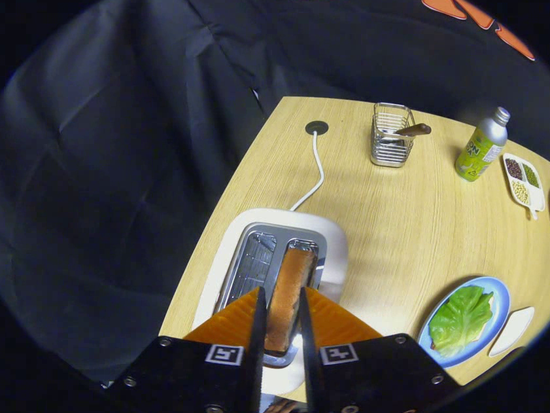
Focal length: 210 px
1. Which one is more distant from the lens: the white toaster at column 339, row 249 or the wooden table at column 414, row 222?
wooden table
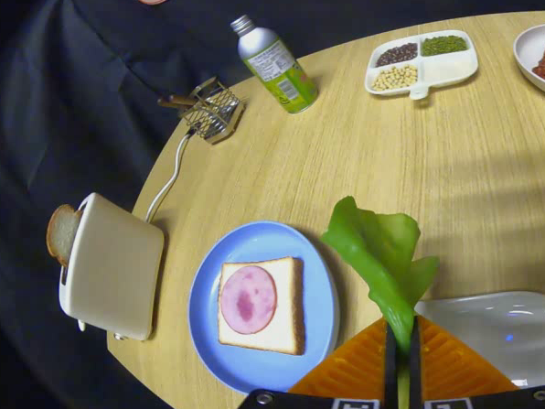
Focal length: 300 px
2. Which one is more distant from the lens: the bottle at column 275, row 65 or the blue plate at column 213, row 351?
bottle
